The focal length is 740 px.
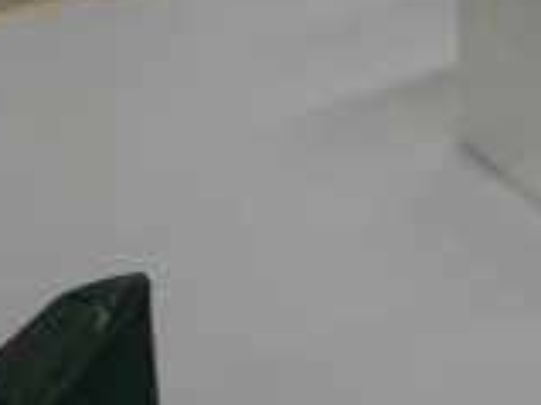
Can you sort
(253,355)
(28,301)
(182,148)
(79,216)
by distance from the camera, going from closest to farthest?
(253,355)
(28,301)
(79,216)
(182,148)

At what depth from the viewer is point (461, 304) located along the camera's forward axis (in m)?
0.236

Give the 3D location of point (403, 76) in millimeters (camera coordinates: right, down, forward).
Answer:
(64, -59, 354)

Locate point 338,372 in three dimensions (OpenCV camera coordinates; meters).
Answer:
(0.021, 0.051, 0.219)

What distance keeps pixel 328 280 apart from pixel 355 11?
210 millimetres

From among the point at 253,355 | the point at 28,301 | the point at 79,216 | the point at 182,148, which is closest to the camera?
the point at 253,355

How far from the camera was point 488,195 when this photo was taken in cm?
27.9

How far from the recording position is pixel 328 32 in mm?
395

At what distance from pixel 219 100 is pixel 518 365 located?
0.192m

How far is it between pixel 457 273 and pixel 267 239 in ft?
0.228

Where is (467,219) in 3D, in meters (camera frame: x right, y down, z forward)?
(0.074, 0.006, 0.269)

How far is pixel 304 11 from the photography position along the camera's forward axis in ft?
1.366

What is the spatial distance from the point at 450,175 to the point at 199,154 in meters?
0.104

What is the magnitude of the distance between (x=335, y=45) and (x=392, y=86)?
50mm

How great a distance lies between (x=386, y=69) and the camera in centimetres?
36.1

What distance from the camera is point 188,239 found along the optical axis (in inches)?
10.75

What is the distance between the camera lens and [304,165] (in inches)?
11.98

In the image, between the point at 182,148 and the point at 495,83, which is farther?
the point at 182,148

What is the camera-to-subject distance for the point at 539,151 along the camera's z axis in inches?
10.23

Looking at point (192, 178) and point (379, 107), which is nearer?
point (192, 178)

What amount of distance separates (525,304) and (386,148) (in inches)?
3.94

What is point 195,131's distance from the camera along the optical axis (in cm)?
33.0

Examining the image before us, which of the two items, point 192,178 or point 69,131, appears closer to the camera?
point 192,178
